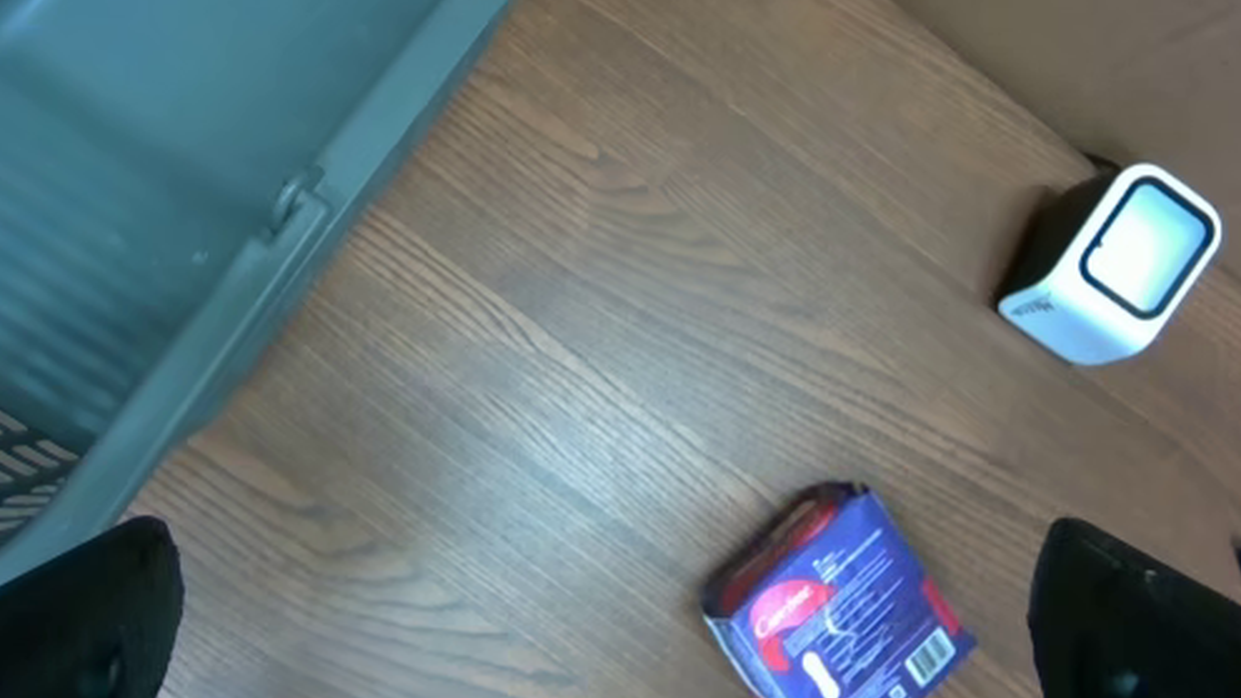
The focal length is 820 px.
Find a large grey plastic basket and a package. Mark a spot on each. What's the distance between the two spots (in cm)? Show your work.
Large grey plastic basket: pixel (141, 28), depth ≈ 48.6 cm
Package: pixel (834, 626), depth ≈ 47.3 cm
Gap across the image ≈ 54.5 cm
Depth gap = 48.6 − 47.3 = 1.3 cm
Total distance = √(gap across the image² + depth gap²) = √(54.5² + 1.3²) = 54.5 cm
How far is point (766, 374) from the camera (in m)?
0.553
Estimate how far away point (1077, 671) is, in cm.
8.3
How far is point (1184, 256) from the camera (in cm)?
55.4
